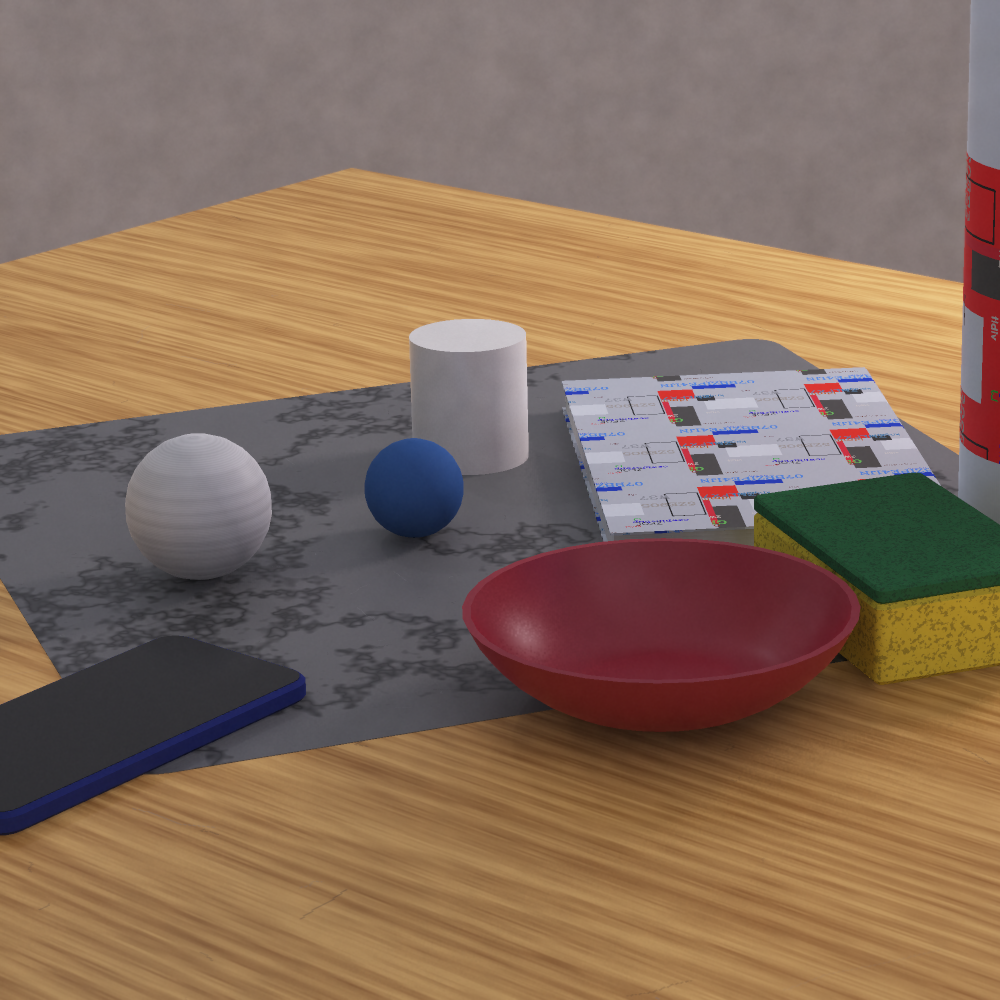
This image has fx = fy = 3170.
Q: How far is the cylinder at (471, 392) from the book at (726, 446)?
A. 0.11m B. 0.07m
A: A
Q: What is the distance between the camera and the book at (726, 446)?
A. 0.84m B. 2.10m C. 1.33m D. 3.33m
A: C
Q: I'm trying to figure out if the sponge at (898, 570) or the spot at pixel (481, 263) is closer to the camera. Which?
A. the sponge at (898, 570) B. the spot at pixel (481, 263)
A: A
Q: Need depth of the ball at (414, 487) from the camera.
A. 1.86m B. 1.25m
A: B
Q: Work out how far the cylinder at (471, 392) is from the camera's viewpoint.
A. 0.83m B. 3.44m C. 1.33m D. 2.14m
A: C
